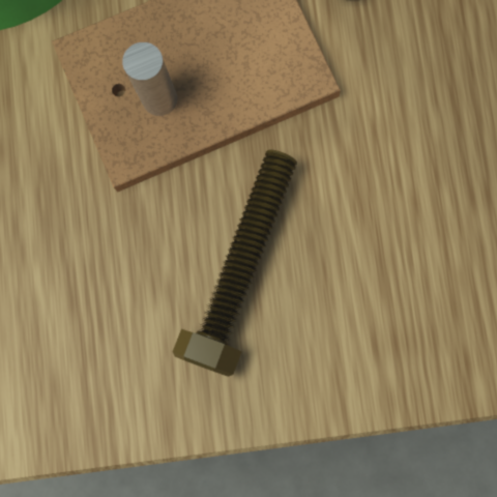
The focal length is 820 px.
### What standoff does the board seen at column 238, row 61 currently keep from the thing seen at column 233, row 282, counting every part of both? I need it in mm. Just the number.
14

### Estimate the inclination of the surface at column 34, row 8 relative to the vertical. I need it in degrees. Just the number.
4

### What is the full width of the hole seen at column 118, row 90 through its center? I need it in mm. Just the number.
7

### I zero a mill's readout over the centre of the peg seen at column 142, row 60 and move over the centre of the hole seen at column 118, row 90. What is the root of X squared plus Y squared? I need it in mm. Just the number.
20

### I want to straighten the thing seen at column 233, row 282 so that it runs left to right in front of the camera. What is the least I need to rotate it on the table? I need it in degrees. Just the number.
69

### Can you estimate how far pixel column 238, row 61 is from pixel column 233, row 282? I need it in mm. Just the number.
107

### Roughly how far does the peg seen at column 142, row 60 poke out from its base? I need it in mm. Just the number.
45

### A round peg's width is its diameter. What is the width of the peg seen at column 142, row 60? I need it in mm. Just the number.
17

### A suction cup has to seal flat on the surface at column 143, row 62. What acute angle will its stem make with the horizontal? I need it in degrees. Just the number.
90

